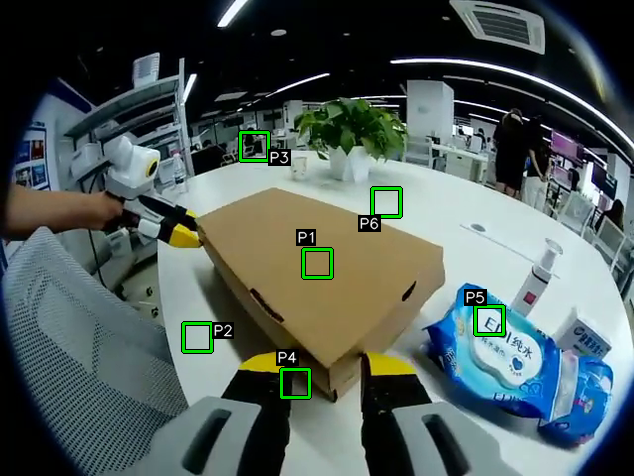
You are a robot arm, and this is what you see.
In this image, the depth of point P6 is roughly 52.2 cm.
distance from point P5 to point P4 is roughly 20.8 cm
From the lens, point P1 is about 15.6 cm away.
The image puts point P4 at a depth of 16.8 cm.
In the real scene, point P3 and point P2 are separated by 596.0 cm, point to point.
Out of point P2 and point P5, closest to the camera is point P5.
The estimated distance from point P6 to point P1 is 42.6 cm.
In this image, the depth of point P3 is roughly 498.2 cm.
